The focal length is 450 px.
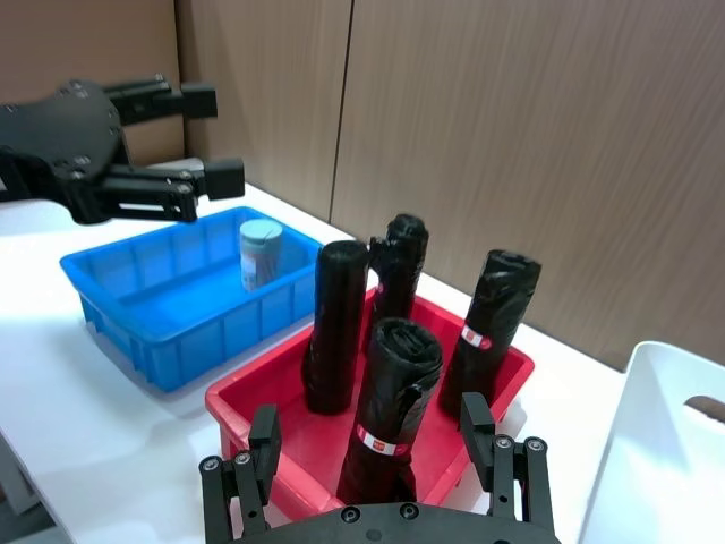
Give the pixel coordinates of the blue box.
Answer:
(146,328)

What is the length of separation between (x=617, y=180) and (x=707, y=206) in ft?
0.27

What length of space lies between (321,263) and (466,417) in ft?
0.66

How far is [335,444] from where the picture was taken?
0.38m

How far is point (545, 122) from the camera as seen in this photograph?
0.48 meters

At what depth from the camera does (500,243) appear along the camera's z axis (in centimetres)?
56.5

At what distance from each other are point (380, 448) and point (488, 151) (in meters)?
0.39

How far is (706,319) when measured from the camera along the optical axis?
17.74 inches

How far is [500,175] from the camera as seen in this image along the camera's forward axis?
1.755ft

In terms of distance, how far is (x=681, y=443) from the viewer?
1.292 feet

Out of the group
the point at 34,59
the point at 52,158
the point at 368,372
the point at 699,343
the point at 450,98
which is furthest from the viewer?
the point at 34,59

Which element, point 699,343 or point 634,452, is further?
point 699,343

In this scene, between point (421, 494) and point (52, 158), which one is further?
point (421, 494)

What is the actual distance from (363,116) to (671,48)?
36.0 centimetres

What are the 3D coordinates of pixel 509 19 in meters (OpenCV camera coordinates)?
(0.158, -0.269, 0.470)

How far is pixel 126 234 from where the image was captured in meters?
0.63

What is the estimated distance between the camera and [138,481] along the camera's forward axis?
1.098 feet

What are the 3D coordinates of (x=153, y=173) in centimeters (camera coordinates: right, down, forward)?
(-8.9, -4.3, 19.1)
